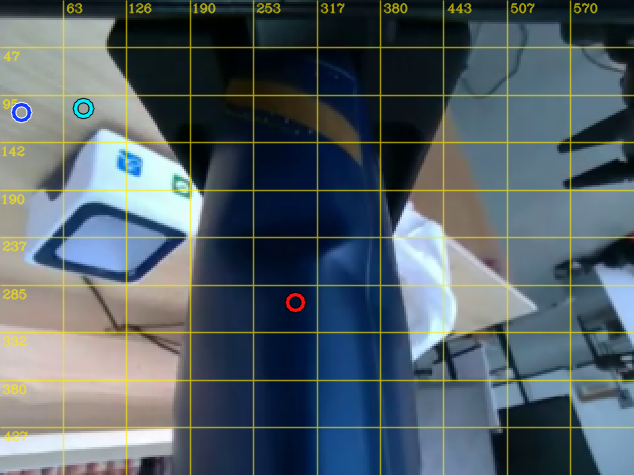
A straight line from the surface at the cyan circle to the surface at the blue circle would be four centimetres long.
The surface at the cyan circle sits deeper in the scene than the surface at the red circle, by twenty-six centimetres.
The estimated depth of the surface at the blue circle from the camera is thirty-one centimetres.
